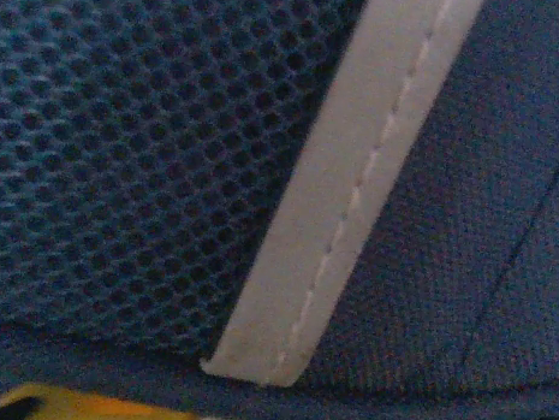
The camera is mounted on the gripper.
camera range to the surface at 474,337	3 inches
the surface at 76,313 distance to camera	3 inches
dist the surface at 364,324 to the surface at 186,24	2 inches
the surface at 510,279 to the surface at 192,402 dist	2 inches
distance from camera to the surface at 292,339	3 inches
the surface at 474,337 distance from the surface at 292,339	1 inch
